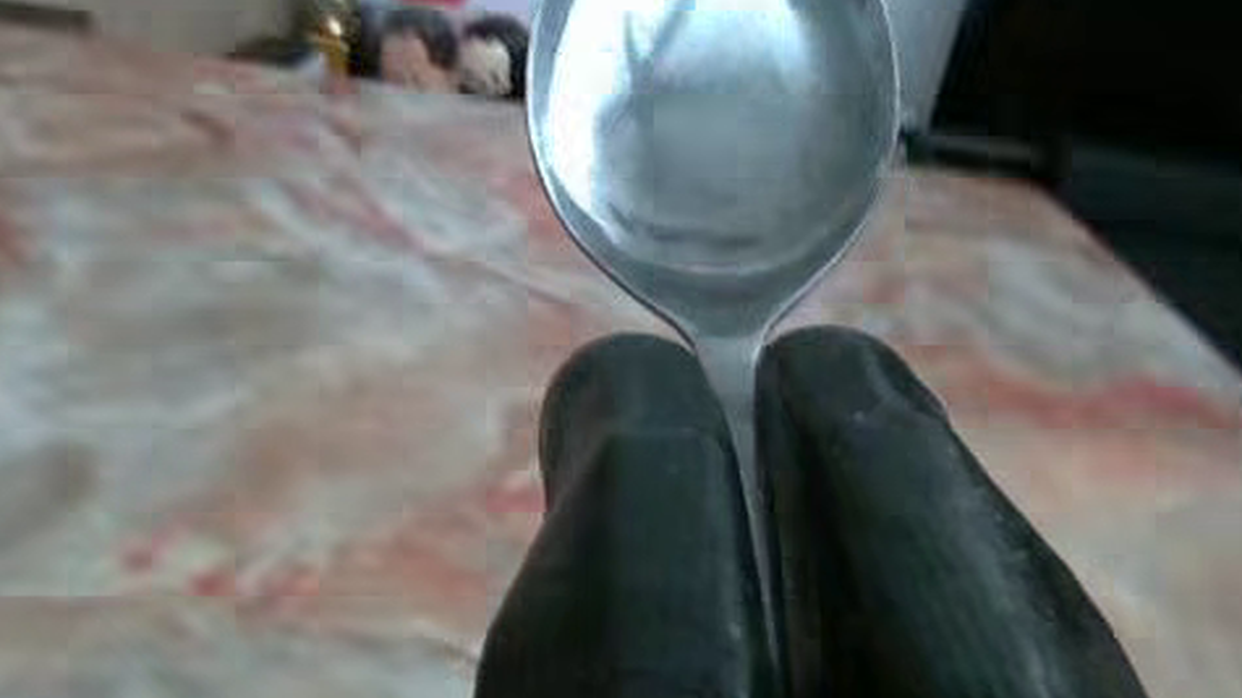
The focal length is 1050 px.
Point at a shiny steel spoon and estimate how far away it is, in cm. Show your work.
Position in the image: (712, 58)
Opposite edges: (541, 174), (839, 253)
Size in the image = √((839 - 541)² + (253 - 174)²) = 308 px
Real size ≈ 3.5 cm
Depth = focal length × real size / size in the image = 1050 × 3.5 / 308 = 11.9 cm
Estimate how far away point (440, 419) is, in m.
0.388
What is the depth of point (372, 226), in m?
0.549
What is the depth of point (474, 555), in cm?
32.1
